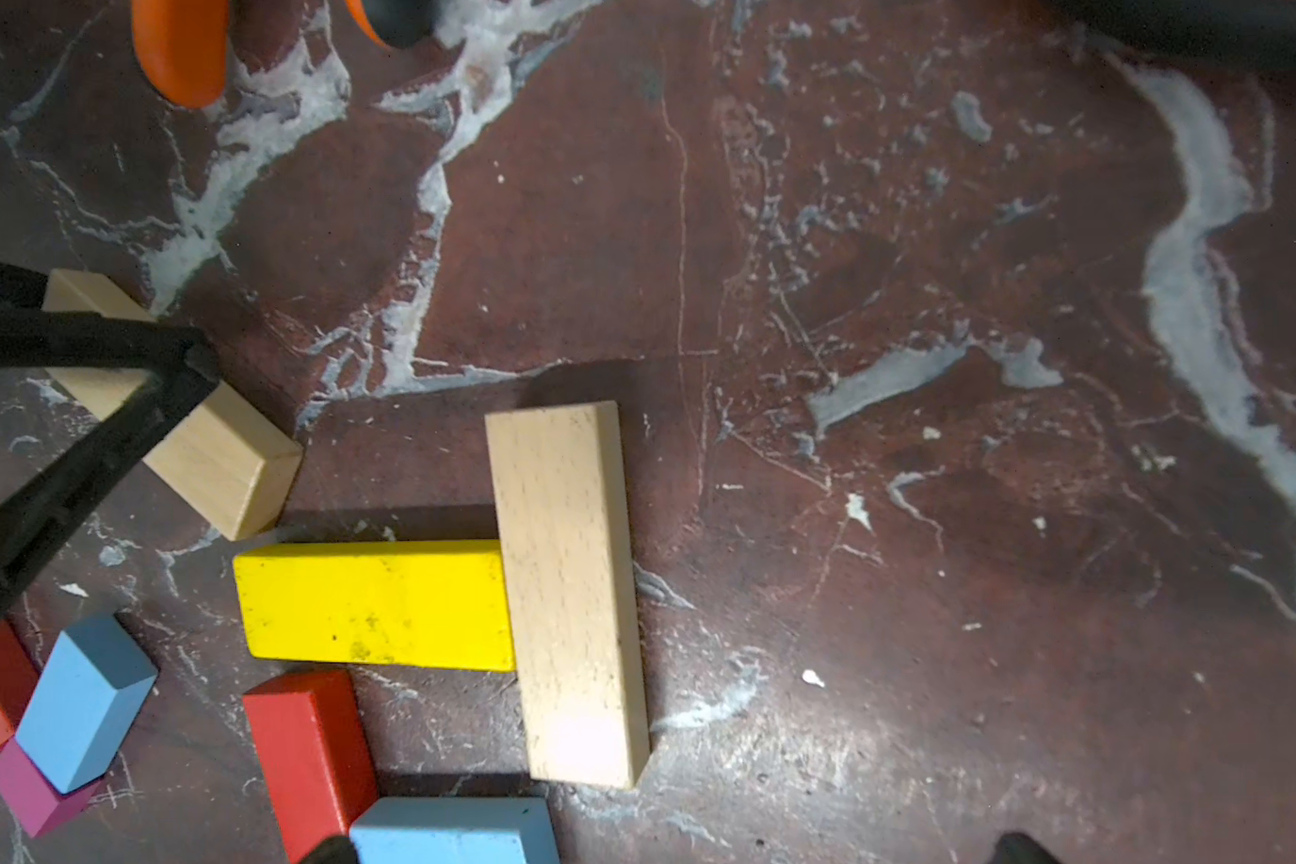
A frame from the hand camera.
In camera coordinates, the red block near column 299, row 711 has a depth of 18.9 cm.
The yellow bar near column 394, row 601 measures 3.2 cm across.
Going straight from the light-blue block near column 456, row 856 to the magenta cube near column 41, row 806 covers 18.7 cm.
